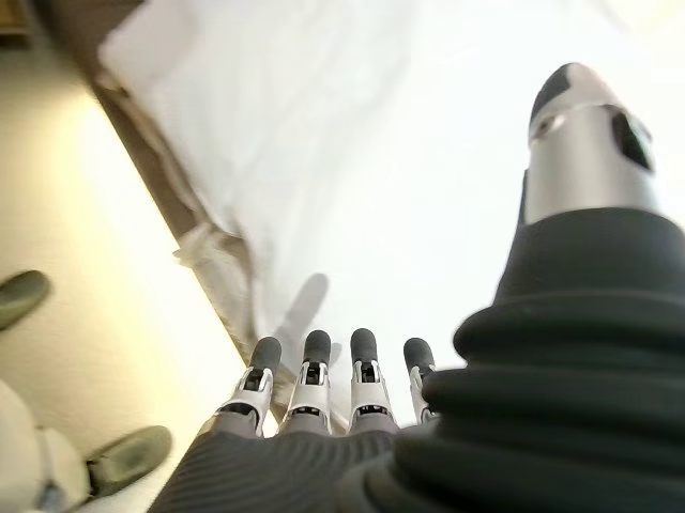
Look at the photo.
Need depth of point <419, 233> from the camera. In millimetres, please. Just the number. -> 283
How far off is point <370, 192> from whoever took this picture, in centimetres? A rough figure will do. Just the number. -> 29
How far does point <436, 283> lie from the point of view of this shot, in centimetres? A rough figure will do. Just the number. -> 28
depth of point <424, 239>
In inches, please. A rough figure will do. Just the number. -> 11
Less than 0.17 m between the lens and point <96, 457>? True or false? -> False
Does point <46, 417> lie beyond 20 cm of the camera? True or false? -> True
